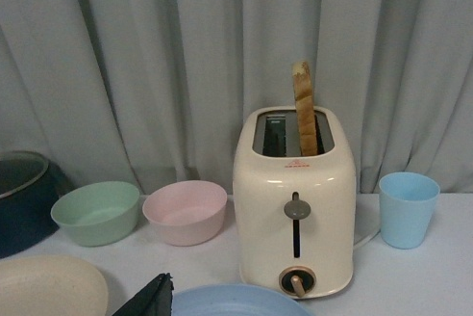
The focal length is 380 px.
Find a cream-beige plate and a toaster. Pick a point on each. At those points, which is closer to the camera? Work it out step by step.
Cream-beige plate: at (38, 304), depth: about 43.7 cm
Toaster: at (295, 199), depth: about 35.8 cm
Compare the depths: 35.8 < 43.7
Closer: toaster
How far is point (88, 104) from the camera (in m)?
0.54
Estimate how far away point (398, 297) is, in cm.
44.3
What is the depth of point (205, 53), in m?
0.49
